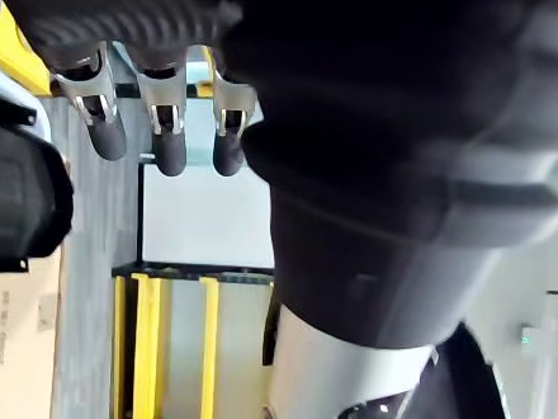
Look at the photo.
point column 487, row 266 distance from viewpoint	8.1 cm
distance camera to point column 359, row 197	6.9 cm
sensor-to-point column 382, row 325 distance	8.9 cm
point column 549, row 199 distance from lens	7.4 cm
